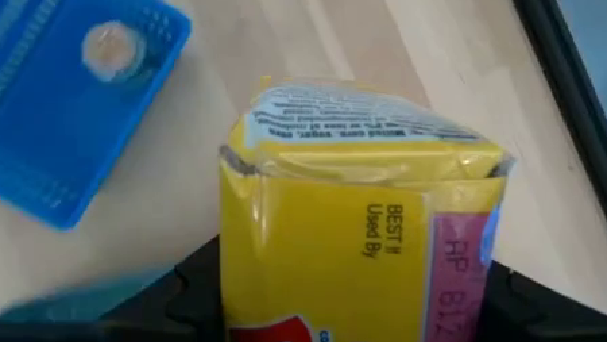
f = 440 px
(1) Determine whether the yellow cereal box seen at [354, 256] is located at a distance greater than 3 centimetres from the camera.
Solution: Yes
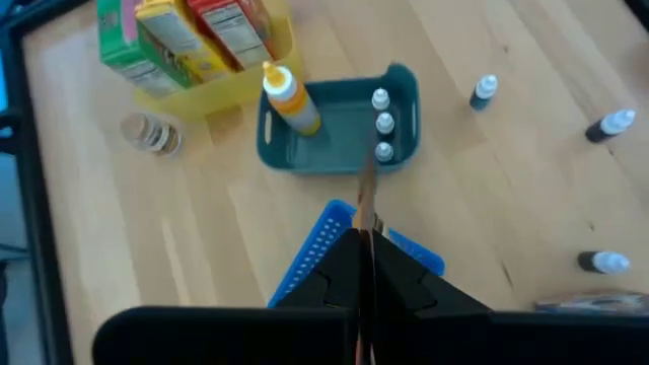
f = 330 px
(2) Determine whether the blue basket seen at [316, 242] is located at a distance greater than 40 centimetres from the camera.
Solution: No
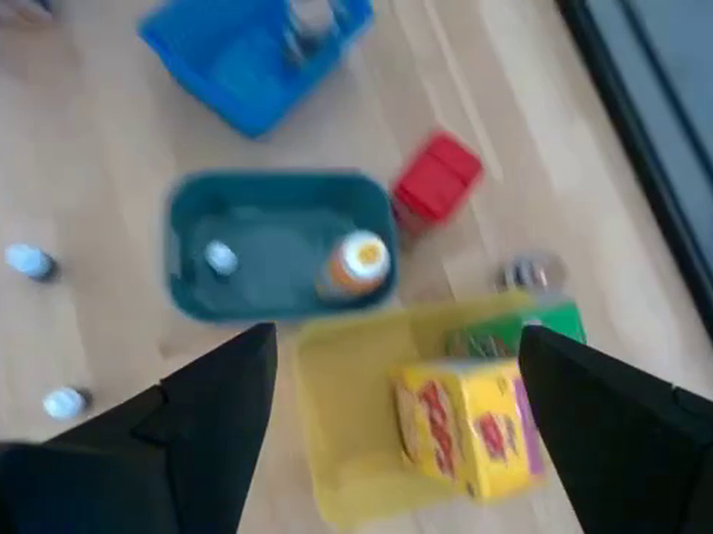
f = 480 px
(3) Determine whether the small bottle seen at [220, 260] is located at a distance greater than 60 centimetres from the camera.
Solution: No
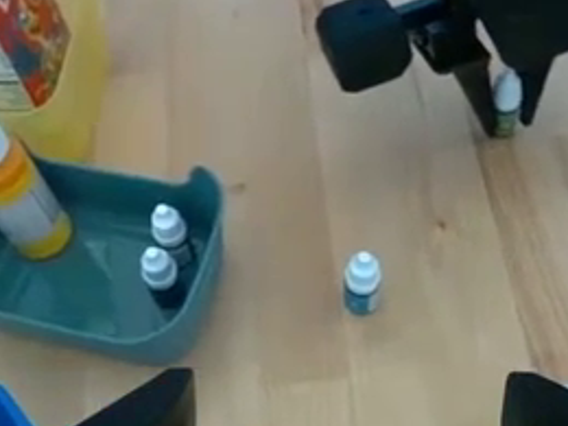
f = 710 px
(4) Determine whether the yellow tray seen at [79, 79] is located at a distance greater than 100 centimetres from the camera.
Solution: No
